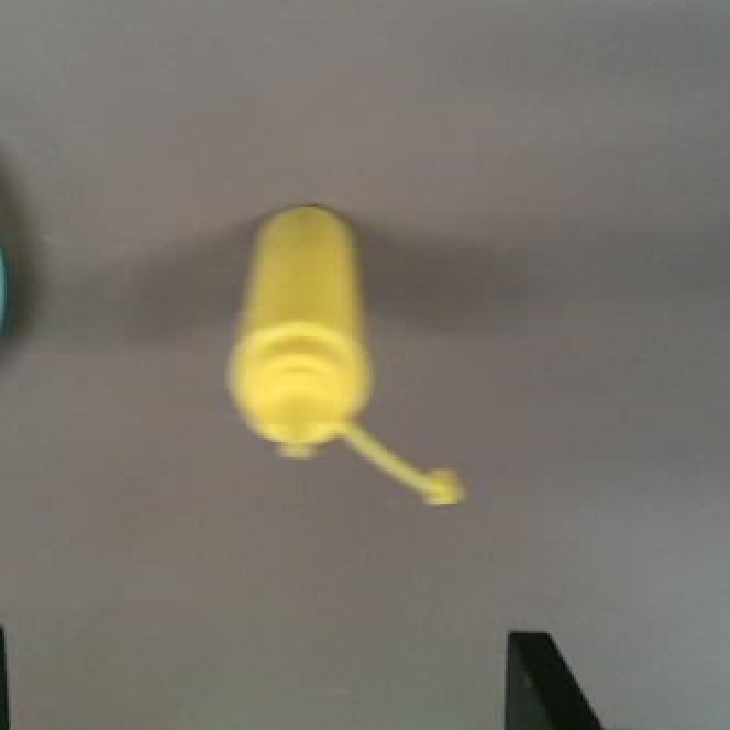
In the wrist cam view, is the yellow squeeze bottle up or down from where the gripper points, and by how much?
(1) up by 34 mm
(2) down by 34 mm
(1)
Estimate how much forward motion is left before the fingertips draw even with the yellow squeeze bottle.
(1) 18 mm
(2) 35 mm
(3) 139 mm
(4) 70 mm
(3)
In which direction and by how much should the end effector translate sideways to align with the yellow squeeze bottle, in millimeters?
Right by 4 mm.
